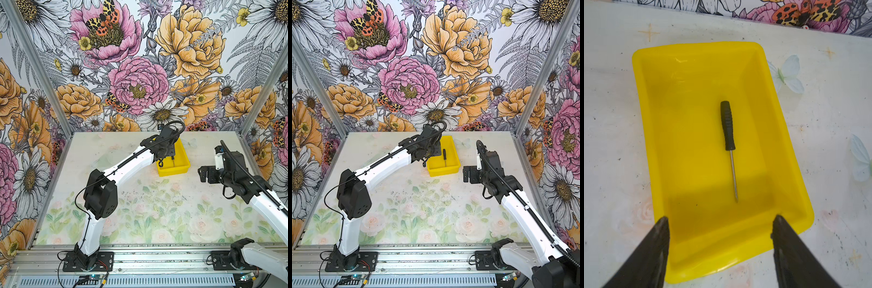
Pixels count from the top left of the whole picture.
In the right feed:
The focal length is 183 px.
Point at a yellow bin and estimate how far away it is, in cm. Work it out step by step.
Pixel: (641, 84)
Edge pixels: (649, 168), (791, 142)
Apparent span = sqrt((791 - 649)^2 + (168 - 142)^2) = 144 px
True span: about 17.5 cm
Depth = focal length * true span / apparent span = 183 * 17.5 / 144 = 22.2 cm
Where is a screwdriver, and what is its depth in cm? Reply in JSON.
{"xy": [729, 136], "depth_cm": 28.2}
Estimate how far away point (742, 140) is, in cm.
30.2
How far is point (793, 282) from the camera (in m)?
0.076
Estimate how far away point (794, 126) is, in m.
0.338
